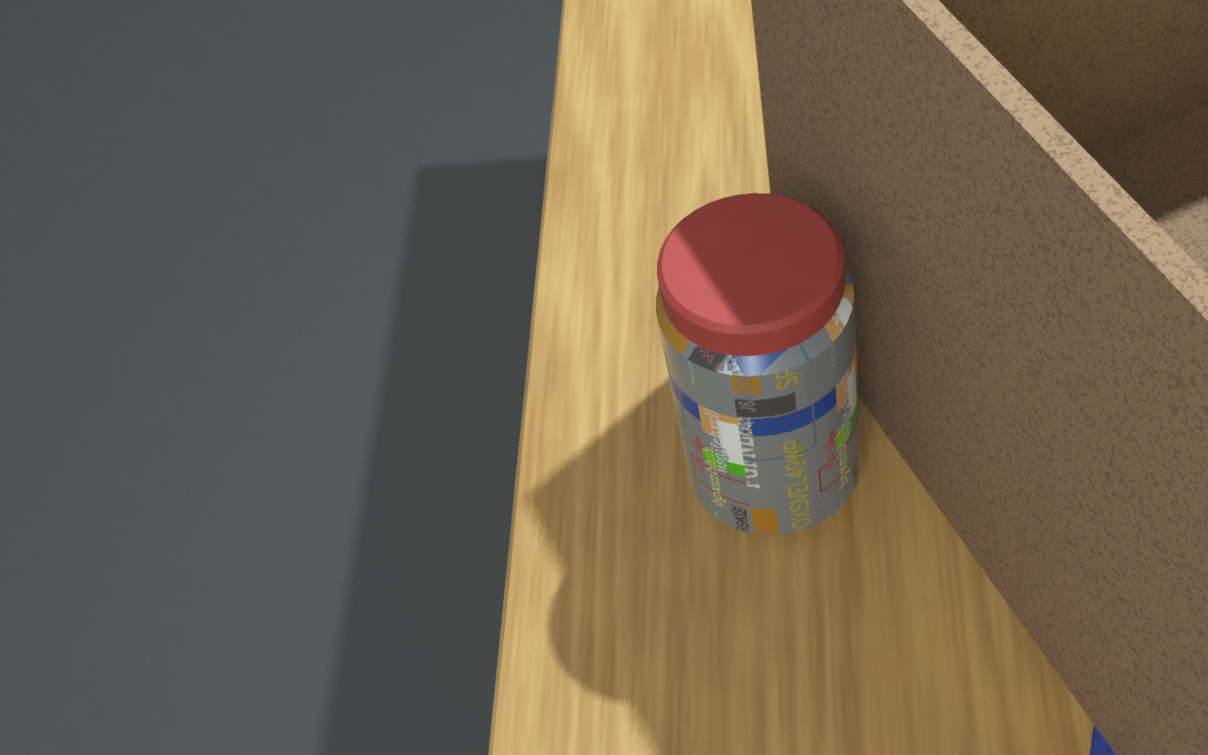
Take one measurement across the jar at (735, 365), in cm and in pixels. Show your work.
True span: about 6.3 cm
Edge pixels: (668, 368), (856, 360)
Span in pixels = sqrt((856 - 668)^2 + (368 - 360)^2) = 188 px
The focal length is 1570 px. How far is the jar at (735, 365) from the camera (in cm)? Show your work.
Depth = focal length * true span / span in pixels = 1570 * 6.3 / 188 = 52.6 cm
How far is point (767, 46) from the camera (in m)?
0.539
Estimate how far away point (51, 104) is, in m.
2.030
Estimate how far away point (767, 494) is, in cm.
55.4
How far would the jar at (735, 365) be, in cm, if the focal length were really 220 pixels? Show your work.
Depth = focal length * true span / span in pixels = 220 * 6.3 / 188 = 7.4 cm
